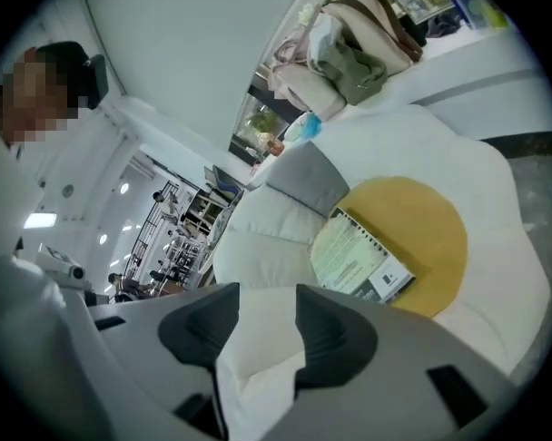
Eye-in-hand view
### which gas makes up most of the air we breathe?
nitrogen

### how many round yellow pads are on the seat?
there's just one round yellow pad.

### Is the camera more than 400 inches away from the spot at (186, 243)? True or false?
False

### How far from the camera would you say the spot at (360, 220) is?
12.6 inches

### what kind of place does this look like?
a bright indoor office or workspace

### Let me know how far beyond the book at (357, 257) the spot at (288, 95) sits along the viewing direction.
7.6 inches

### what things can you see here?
a white padded seat with a yellow cushion, a spiral-bound book, a grey pillow-like pad, some piled-up fabric, a person and the black gripper jaws.

